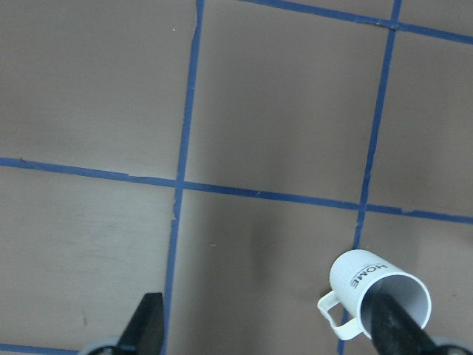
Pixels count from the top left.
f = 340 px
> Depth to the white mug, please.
15.5 in
